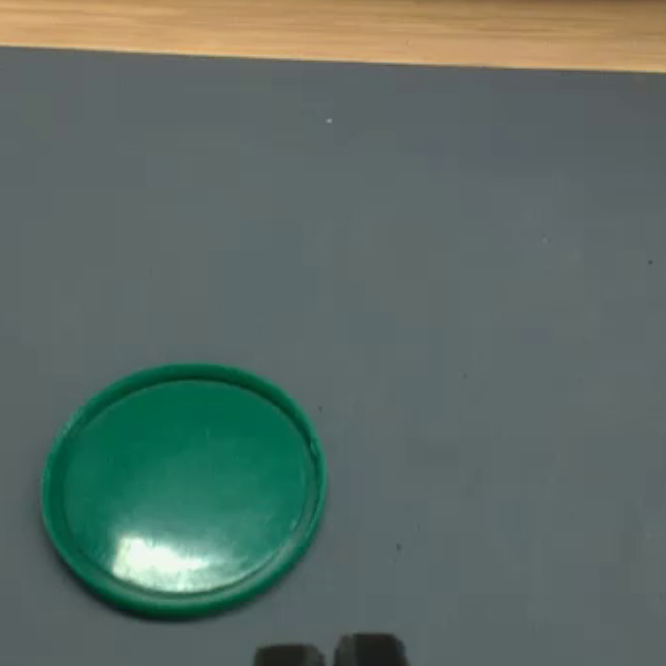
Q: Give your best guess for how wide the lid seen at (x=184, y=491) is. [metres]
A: 0.085 metres
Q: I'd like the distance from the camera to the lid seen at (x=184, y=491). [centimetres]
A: 35.8 centimetres
